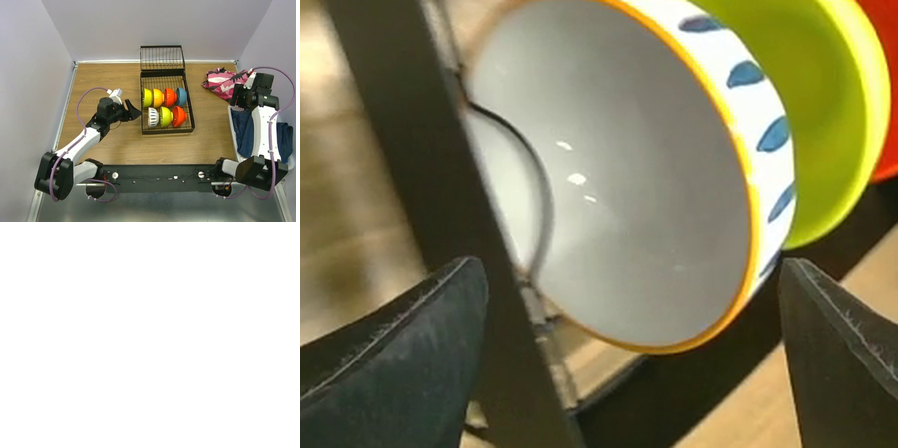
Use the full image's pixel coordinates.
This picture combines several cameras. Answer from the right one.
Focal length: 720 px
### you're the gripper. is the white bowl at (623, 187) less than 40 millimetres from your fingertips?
nope

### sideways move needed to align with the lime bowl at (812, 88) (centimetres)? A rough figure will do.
right by 6 centimetres

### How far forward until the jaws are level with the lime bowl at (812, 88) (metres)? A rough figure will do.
0.10 metres

